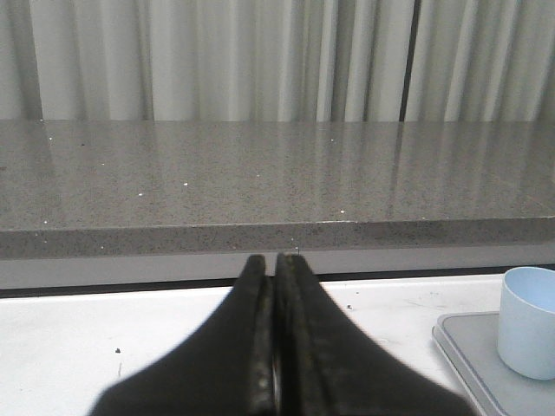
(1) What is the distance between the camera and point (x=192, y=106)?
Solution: Approximately 114.7 centimetres.
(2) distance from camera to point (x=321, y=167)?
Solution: The depth is 78.6 centimetres.
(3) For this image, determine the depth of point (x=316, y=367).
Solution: About 6.4 centimetres from the camera.
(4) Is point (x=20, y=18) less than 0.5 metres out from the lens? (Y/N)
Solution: N
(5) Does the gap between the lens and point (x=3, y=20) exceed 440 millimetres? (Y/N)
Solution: Y
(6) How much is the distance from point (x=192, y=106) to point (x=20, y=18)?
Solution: Looks like 45.5 centimetres.
